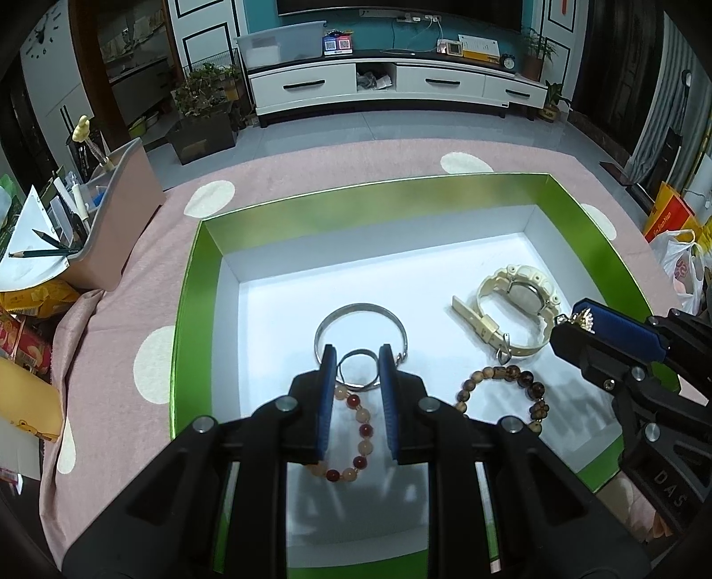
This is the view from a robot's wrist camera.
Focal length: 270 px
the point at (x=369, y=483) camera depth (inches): 5
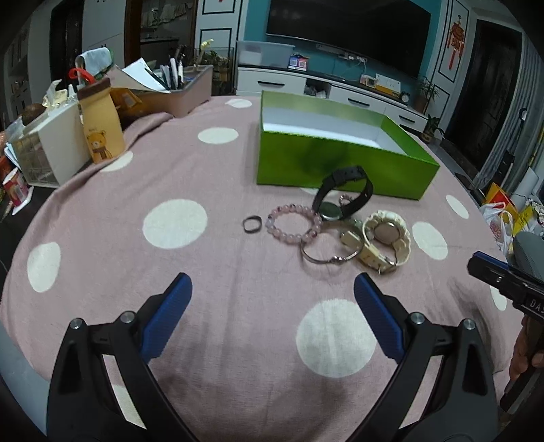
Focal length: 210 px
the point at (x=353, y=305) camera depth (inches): 6
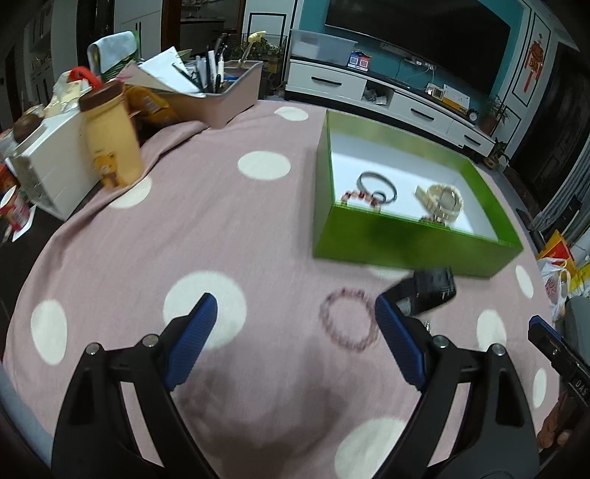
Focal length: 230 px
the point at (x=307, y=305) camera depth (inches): 7
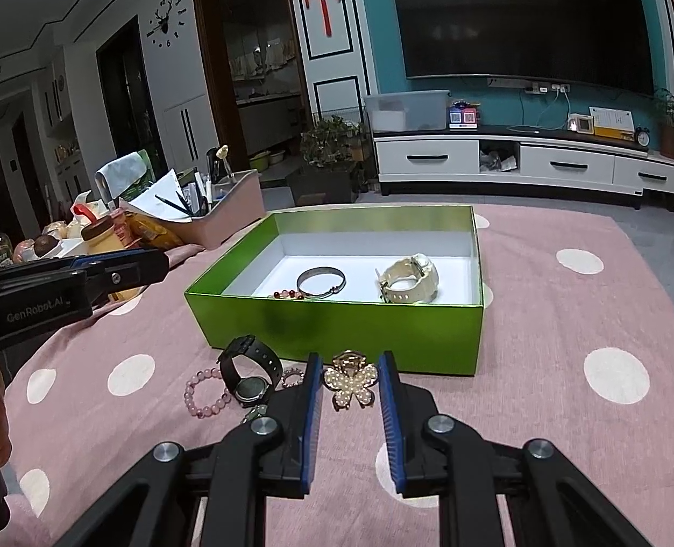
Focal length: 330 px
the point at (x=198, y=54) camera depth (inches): 86
